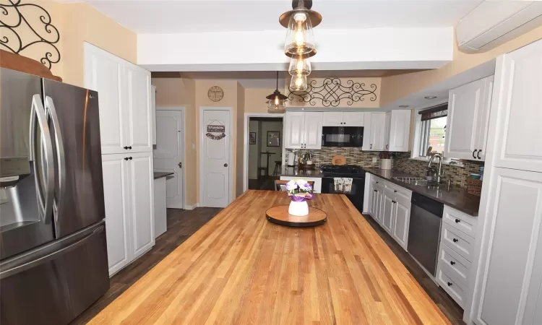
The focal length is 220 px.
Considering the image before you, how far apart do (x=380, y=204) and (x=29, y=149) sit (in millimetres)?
4045

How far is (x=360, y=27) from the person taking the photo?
83.7 inches

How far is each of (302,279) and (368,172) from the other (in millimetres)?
3518

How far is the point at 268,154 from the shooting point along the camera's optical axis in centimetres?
868

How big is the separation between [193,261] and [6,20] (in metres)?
2.10

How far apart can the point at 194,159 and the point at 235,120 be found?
1.17m

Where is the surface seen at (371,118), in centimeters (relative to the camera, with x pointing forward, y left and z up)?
(429, -191, 85)

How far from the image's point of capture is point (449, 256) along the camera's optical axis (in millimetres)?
2055

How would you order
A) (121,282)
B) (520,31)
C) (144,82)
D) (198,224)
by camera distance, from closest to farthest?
(520,31) → (121,282) → (144,82) → (198,224)

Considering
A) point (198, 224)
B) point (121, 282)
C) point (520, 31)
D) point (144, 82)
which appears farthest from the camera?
point (198, 224)

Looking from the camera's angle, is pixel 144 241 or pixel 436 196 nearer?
pixel 436 196

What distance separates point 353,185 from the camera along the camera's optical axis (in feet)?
13.4

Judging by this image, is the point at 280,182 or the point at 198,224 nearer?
the point at 280,182

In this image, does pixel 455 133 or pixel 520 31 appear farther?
pixel 455 133

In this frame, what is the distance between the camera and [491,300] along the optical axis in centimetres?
157

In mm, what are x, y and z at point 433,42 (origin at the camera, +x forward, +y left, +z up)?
(2092, -1517, 1120)

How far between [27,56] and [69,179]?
3.43 feet

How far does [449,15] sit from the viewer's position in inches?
73.4

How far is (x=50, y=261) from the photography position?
143cm

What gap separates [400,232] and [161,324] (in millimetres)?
3078

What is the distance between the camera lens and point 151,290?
0.88 m

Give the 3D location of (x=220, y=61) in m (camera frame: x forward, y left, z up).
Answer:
(2.33, 0.53, 1.05)

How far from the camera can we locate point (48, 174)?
1.36 meters
